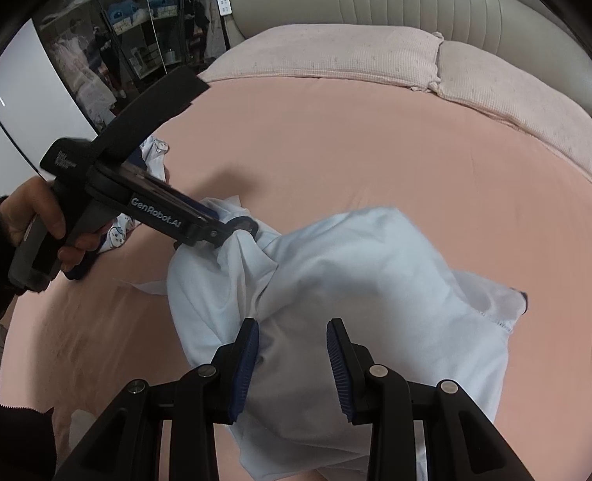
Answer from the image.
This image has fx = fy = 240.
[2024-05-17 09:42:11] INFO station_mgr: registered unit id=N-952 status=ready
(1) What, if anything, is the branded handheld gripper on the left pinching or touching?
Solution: light blue fabric
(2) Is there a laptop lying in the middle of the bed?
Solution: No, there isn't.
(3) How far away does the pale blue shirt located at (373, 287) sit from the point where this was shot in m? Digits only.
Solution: 0.154
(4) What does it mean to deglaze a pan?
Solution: loosening browned bits with liquid
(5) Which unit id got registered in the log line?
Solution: N-952
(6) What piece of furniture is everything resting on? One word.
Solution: bed
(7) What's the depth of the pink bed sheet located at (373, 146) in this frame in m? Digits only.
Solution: 0.288
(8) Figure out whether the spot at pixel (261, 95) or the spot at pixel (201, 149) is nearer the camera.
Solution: spot at pixel (201, 149)
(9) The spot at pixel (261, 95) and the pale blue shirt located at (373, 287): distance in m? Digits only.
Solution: 0.462
